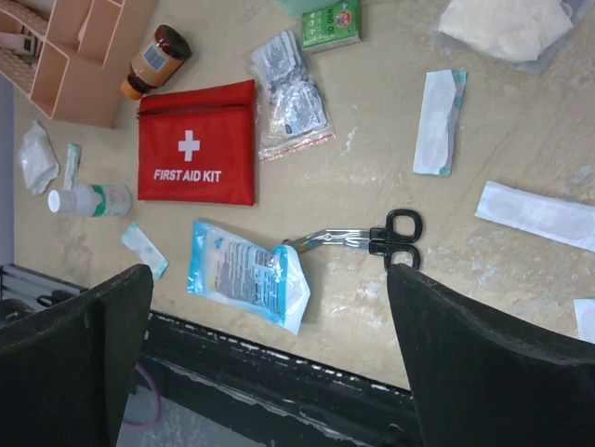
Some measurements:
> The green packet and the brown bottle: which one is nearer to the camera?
green packet
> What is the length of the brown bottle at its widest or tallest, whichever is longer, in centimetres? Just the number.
10.3
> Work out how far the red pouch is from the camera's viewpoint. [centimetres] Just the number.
47.5
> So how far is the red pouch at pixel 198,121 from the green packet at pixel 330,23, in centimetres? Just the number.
18.5
